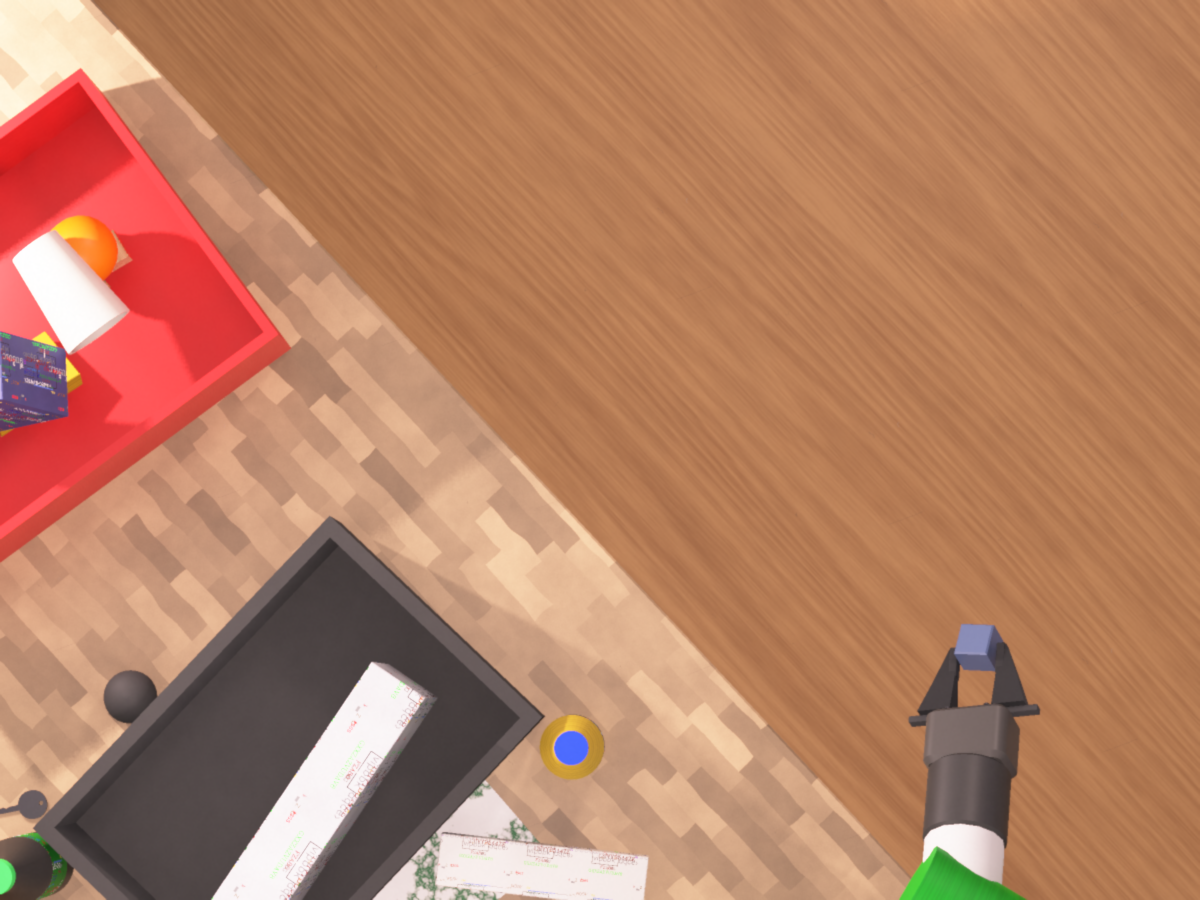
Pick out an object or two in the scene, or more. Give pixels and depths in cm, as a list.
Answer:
- cup (68, 291): 296.0 cm
- block (977, 647): 282.6 cm

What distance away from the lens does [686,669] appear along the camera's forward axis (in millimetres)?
3078

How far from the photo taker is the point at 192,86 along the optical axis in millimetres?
3900

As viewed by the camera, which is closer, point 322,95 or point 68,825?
point 68,825

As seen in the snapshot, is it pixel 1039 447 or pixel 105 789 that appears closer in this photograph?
pixel 105 789

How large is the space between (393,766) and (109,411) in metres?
0.421

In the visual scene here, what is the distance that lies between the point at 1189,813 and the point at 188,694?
1.341 meters

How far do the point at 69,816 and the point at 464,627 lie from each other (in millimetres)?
397

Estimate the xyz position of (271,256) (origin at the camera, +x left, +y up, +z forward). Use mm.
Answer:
(305, 180, 3109)

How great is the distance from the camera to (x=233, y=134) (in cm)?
389.6

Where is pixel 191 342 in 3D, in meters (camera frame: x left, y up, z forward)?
(0.379, 0.100, 3.101)

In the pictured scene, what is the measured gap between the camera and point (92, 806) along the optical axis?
307.0cm

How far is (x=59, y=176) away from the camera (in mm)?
3113

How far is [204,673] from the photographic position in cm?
298.7

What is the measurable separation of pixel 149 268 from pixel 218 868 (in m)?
0.558

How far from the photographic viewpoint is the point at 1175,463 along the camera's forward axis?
3859 mm

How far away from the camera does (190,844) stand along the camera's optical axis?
306.7 cm
